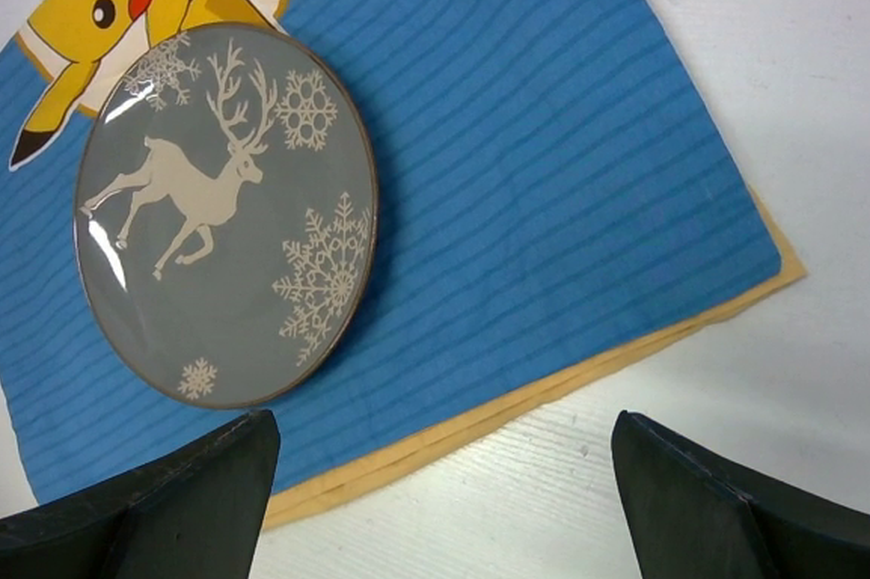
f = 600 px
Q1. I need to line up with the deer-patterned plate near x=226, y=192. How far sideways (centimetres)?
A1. left by 12.5 centimeters

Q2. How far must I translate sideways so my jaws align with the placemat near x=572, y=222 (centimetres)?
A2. right by 5.9 centimeters

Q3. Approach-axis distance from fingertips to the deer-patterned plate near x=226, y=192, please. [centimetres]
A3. 20.6 centimeters

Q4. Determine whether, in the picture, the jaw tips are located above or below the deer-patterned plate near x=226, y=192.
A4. below

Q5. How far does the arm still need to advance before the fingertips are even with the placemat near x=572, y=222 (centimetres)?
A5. 13.9 centimeters

